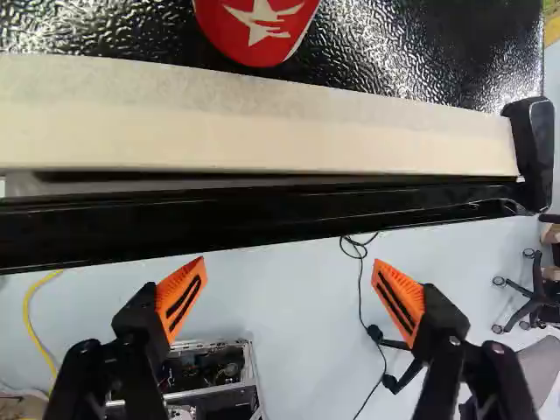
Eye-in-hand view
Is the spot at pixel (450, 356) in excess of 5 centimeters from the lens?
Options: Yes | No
Yes
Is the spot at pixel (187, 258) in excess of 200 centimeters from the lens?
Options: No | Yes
No
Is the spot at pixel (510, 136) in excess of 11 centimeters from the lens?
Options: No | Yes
Yes
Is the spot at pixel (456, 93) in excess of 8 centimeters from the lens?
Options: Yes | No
Yes
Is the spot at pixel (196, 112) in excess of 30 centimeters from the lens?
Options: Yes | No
No
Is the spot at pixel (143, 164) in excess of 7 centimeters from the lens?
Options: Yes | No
Yes
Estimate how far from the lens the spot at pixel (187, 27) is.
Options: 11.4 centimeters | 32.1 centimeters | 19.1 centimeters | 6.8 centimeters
11.4 centimeters
